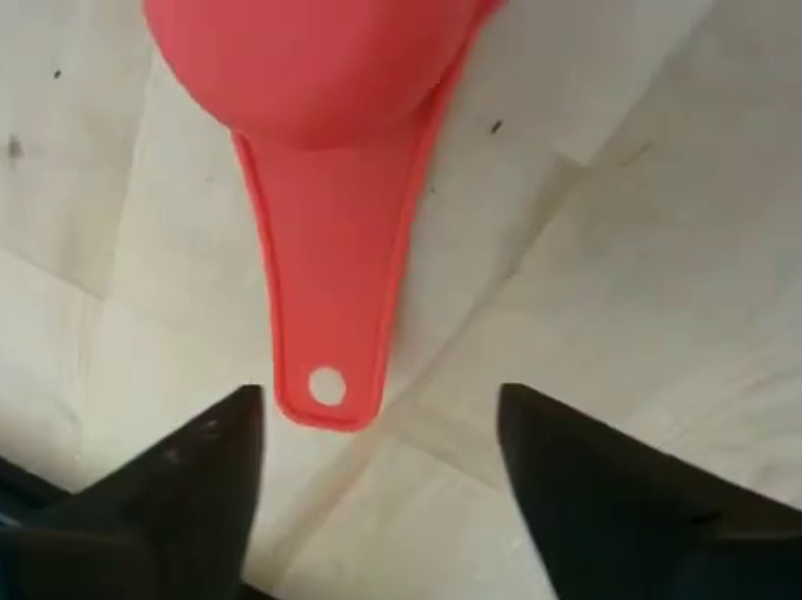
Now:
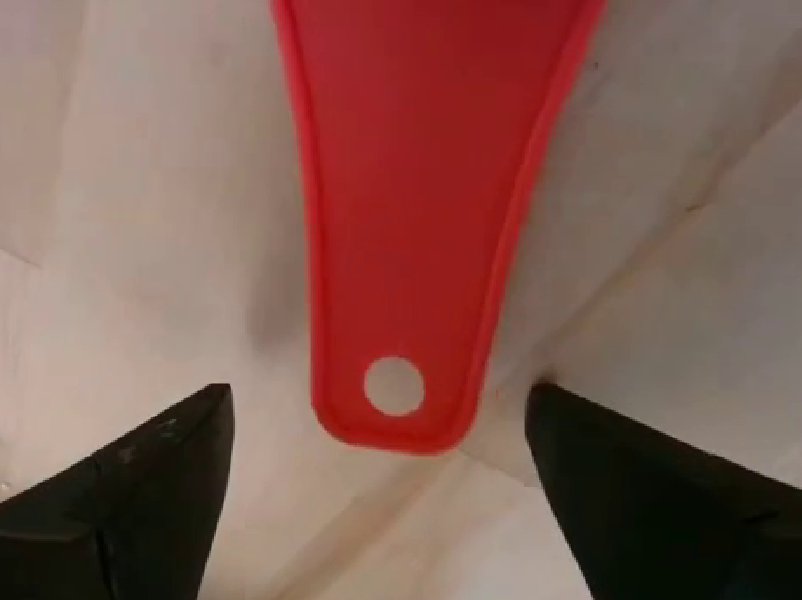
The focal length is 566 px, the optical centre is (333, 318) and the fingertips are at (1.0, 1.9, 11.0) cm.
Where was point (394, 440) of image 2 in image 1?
[329, 423]
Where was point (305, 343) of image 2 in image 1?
[270, 357]
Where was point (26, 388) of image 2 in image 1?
[95, 382]
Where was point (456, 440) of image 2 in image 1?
[368, 423]
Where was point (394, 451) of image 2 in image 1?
[329, 430]
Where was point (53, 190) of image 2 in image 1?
[115, 251]
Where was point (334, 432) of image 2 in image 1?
[291, 417]
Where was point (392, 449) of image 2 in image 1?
[327, 429]
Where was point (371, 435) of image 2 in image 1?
[315, 420]
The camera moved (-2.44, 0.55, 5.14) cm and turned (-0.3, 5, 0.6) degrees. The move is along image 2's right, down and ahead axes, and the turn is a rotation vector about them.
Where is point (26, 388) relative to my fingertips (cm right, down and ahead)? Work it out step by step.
Match in image 1: (95, 382)
Lens distortion: small
Without the rotation = (95, 382) rotated by (0.3, -5, -0.6) degrees = (35, 384)
Parallax in x = 35 − 26 = 9 px, too small to triangulate
Estimated depth ≈ 13.9 cm
Right of the camera = (x − centre x) × depth / focal length = (26 − 333) × 13.9 / 566 = -7.5 cm
Down from the camera = (y − centre y) × depth / focal length = (388 − 318) × 13.9 / 566 = 1.7 cm
Offset = (right, down, depth) − fingertips = (-7.5, 1.7, 13.9) − (1.0, 1.9, 11.0) = (-8.5, -0.2, 2.9) cm
Between the fingers? no
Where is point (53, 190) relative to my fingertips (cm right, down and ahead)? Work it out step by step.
Match in image 1: (115, 251)
Lens distortion: small
Without the rotation = (115, 251) rotated by (0.3, -5, -0.6) degrees = (55, 248)
Parallax in y = 248 − 190 = 58 px
Pixels from centre = 248 − 318 = -70 px
Depth = (focal length × move down − pixels from centre × move ahead) / parallax = (566 × 0.55 − (-70) × 5.14) / 58 = (311.3 − (-359.8)) / 58 = 671.1 / 58 = 11.6 cm
Right of the camera = (x − centre x) × depth / focal length = (53 − 333) × 11.6 / 566 = -5.7 cm
Down from the camera = (y − centre y) × depth / focal length = (190 − 318) × 11.6 / 566 = -2.6 cm
Offset = (right, down, depth) − fingertips = (-5.7, -2.6, 11.6) − (1.0, 1.9, 11.0) = (-6.7, -4.5, 0.6) cm
Between the fingers? no
